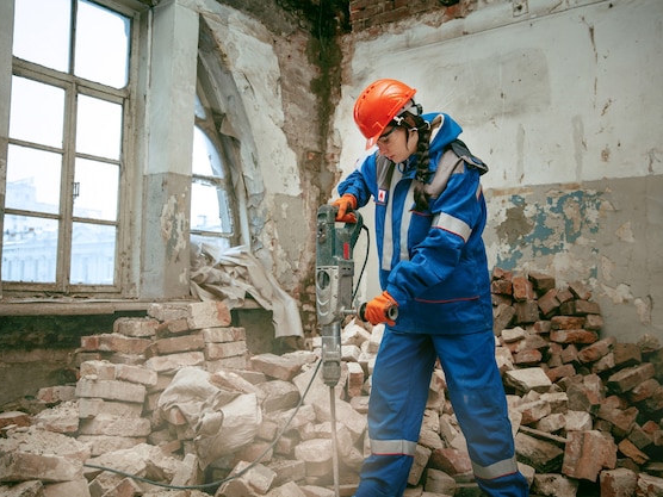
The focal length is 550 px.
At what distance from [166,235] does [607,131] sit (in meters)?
3.45

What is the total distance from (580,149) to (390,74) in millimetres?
1952

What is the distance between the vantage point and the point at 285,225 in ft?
17.1

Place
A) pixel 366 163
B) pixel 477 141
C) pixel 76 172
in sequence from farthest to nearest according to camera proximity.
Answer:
pixel 477 141
pixel 76 172
pixel 366 163

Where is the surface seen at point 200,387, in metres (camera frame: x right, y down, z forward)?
(-0.71, 0.76, 2.99)

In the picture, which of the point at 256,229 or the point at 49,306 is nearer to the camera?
the point at 49,306

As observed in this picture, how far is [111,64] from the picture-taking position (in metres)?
4.33

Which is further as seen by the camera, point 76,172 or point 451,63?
point 451,63

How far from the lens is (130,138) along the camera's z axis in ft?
14.5

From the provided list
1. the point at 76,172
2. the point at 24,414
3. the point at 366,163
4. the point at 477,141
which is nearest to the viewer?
the point at 366,163

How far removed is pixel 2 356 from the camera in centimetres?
341

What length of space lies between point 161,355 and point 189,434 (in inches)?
33.7

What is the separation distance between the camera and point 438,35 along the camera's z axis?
5073 millimetres

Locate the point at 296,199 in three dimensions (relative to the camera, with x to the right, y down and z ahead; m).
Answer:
(-0.34, -0.47, 5.34)

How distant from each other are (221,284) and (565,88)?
3.18 m

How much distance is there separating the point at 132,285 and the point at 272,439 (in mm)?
2101

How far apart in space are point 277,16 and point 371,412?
4.21 meters

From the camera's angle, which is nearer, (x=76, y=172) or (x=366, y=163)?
(x=366, y=163)

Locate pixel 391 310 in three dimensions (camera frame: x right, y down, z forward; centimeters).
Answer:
(23, 24, 212)

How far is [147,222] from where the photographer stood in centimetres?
429

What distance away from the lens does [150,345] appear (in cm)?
353

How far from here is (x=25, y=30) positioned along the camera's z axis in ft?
12.4

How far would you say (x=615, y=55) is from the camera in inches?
166
